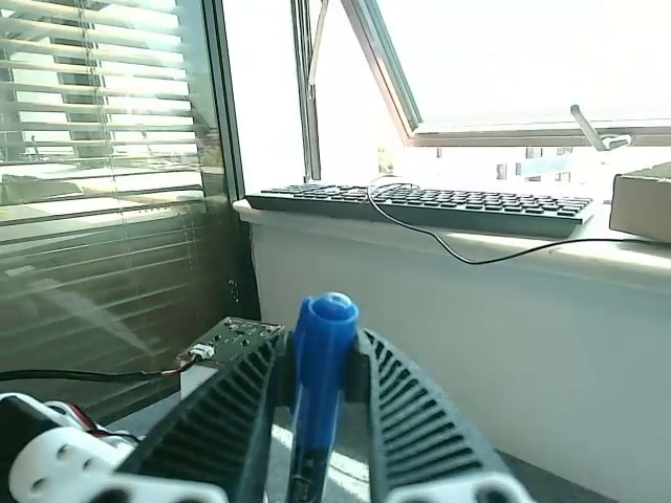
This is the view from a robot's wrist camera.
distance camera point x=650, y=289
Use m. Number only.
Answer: 0.383
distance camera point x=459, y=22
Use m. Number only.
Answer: 0.843
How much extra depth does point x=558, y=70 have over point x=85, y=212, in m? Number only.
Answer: 0.147
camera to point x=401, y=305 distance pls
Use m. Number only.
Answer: 0.611
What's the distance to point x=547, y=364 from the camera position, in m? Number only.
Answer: 0.492
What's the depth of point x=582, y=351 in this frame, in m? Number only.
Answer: 0.462
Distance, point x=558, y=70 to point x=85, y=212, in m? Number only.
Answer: 0.771
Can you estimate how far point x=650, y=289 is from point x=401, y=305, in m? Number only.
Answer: 0.290
